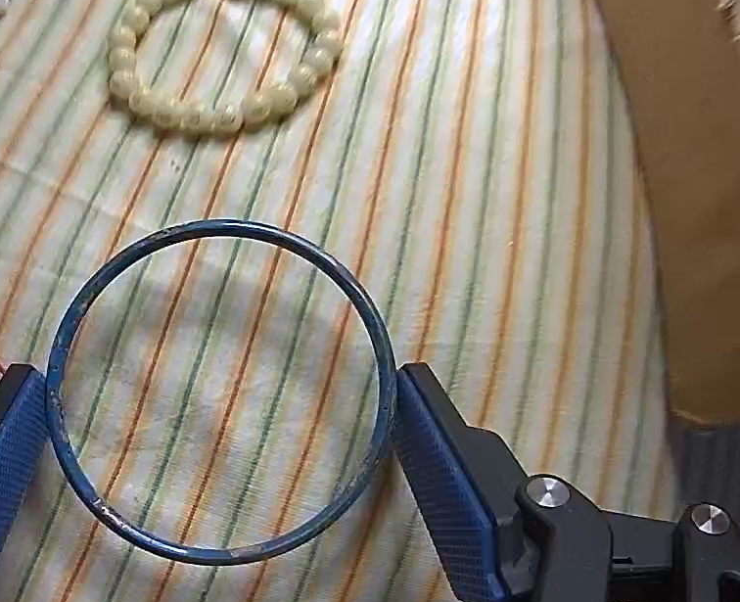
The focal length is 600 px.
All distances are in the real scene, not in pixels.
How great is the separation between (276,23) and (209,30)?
0.062 ft

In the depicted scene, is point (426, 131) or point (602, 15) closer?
point (426, 131)

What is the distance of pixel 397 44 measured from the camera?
0.520ft

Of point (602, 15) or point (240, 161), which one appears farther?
point (602, 15)

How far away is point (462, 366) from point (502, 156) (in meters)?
0.057

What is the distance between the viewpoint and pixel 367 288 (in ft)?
0.453

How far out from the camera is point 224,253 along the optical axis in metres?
0.134

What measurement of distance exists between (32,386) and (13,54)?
10.1 centimetres

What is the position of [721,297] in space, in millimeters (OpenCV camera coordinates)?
(83, 2, 123)

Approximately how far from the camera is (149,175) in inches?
5.31

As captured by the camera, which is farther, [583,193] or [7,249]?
[583,193]

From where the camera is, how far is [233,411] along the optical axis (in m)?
0.126

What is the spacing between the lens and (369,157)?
147mm

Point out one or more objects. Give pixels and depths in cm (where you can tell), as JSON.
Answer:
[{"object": "blue bangle", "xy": [222, 393]}, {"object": "cream bead bracelet", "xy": [227, 56]}, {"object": "striped cloth", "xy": [477, 56], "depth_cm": 16.3}]

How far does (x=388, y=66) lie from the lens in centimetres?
15.6

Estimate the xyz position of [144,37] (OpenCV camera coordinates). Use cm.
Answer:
(-6.0, -7.2, 14.4)

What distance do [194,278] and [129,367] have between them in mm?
25

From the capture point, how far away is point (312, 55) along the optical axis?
0.486ft
